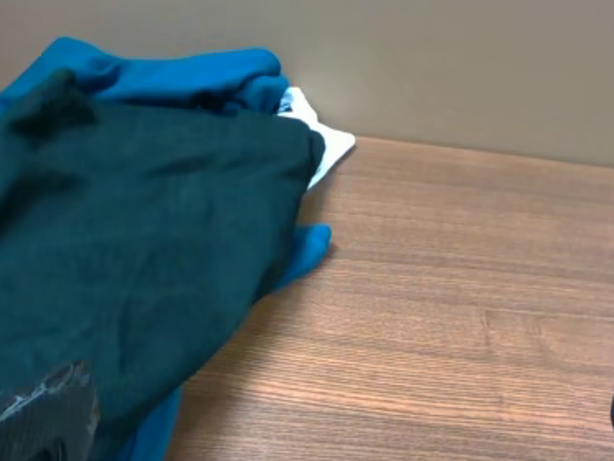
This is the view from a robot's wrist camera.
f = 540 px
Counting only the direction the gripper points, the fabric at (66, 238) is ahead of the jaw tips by 20.4 centimeters.
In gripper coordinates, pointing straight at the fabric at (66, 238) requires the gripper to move down.
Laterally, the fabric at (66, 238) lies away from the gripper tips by 17.5 centimeters to the left.
